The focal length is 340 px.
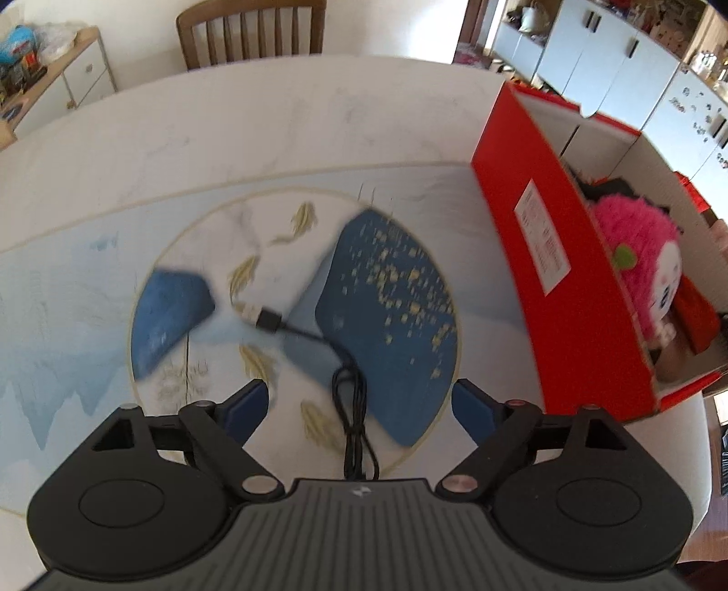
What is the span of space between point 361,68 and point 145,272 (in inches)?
15.81

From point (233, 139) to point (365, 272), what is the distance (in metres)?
0.21

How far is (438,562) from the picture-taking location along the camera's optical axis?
4.0cm

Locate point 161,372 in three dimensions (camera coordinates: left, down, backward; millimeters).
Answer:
(137, 48, -202)

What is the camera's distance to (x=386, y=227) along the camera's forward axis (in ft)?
0.90

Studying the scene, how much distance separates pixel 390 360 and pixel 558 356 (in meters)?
0.12

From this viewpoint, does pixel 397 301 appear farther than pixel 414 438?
Yes

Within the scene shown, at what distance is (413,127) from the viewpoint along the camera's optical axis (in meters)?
0.35

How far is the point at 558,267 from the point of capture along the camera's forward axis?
19.6 centimetres

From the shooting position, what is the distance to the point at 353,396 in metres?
0.21

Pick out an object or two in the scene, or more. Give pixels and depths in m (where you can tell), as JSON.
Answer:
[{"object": "wooden chair", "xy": [261, 32], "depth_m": 0.776}, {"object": "red cardboard box", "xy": [564, 272], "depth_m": 0.189}, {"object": "sideboard", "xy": [54, 77]}, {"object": "black USB cable", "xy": [355, 429]}, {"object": "patterned mat", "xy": [296, 291], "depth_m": 0.241}]

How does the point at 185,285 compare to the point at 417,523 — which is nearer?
the point at 417,523

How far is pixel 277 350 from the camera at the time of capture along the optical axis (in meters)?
0.22

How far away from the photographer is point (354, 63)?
0.42 meters

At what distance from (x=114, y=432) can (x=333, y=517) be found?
0.07 meters

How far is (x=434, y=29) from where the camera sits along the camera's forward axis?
93.3 cm

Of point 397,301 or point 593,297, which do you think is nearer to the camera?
point 593,297

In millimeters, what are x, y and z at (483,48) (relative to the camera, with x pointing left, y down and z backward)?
(-1086, -2239, -2246)
